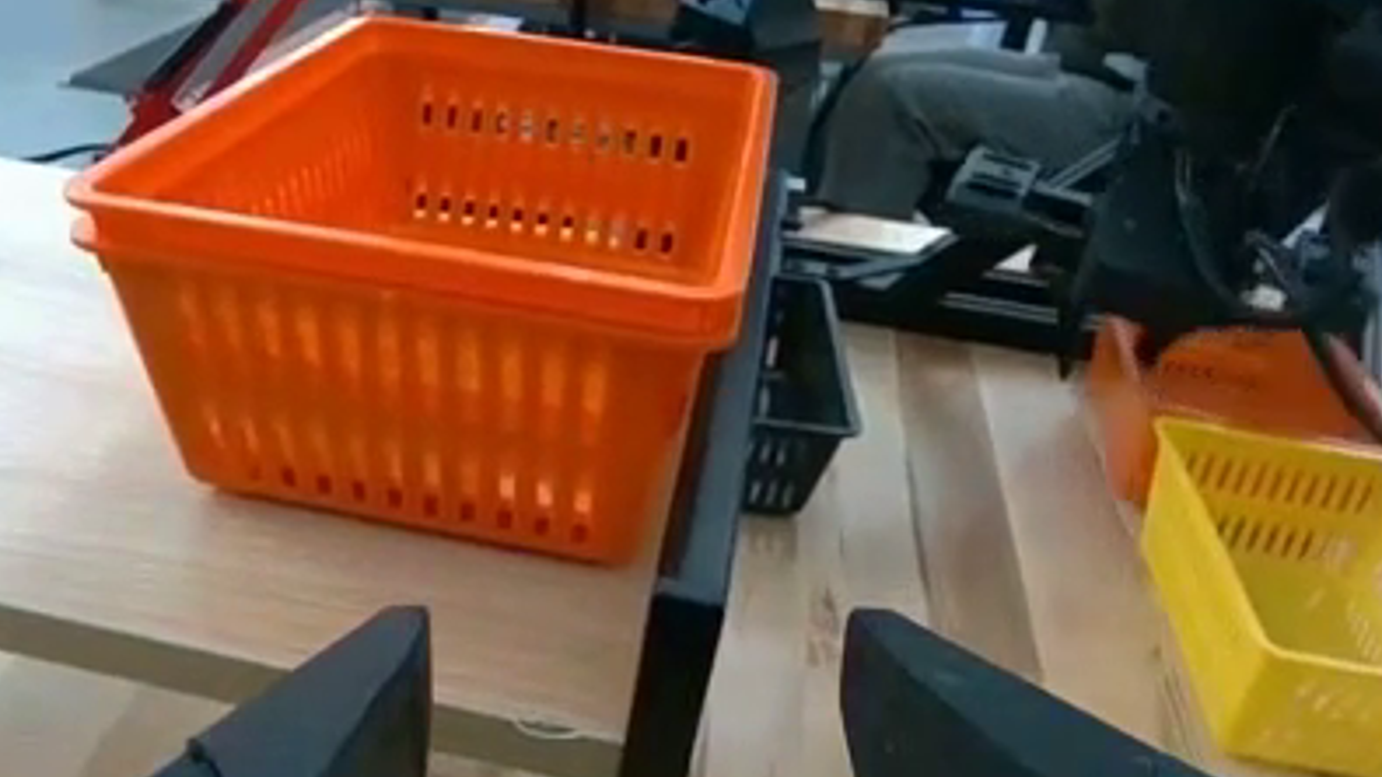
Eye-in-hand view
To set a cup down as far from the orange basket seen at x=432, y=386 as possible, which side of the image should it go on, left or right?
right
Want the orange basket seen at x=432, y=386 farther from the image centre? Push it from which side, left or right?
right
